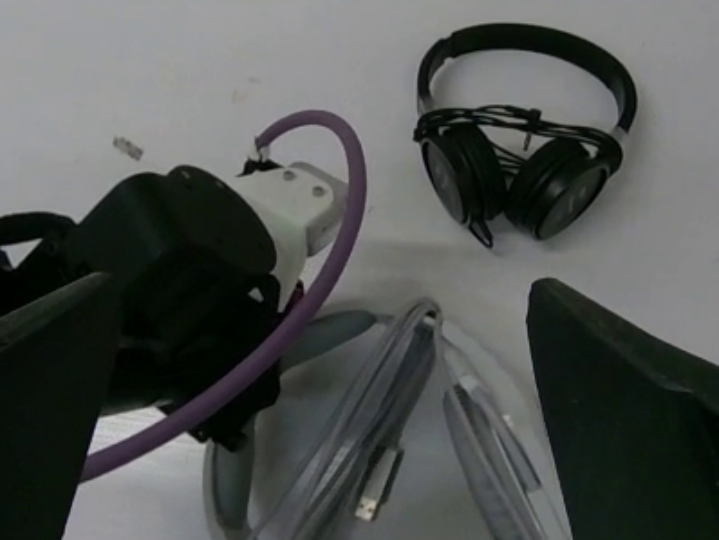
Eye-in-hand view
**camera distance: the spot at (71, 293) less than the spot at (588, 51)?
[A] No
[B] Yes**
B

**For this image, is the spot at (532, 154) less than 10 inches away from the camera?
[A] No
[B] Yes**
A

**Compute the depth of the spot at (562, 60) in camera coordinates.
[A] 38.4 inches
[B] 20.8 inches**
B

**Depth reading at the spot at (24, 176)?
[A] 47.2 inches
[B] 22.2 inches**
B

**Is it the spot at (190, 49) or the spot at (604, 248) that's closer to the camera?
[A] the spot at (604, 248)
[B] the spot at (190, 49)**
A

